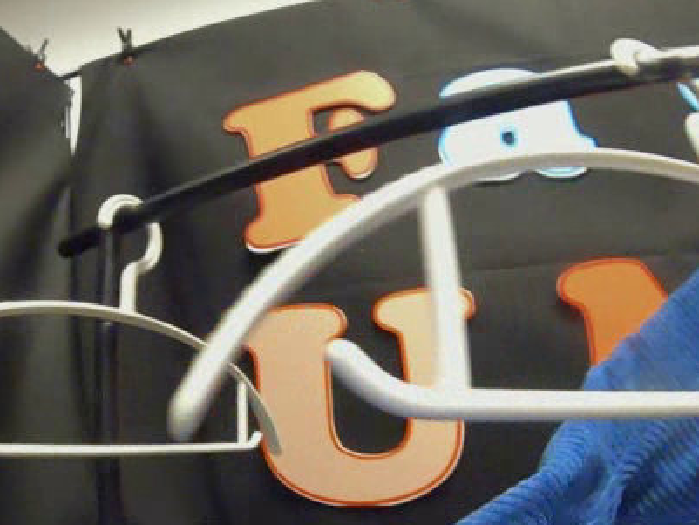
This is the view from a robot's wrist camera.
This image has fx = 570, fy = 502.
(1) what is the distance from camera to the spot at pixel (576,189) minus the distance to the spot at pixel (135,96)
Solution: Looks like -7.7in.
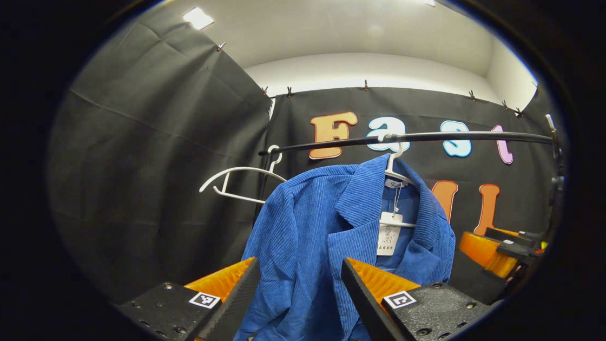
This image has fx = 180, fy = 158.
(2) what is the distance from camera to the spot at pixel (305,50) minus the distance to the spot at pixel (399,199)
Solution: Looks like 58.5in.
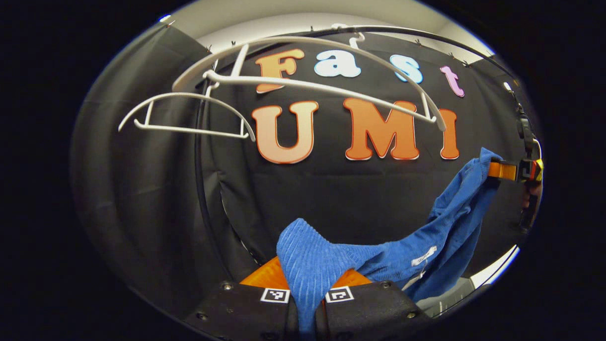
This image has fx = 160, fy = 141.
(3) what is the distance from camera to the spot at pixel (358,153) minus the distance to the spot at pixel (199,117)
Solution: Looks like 13.9in.
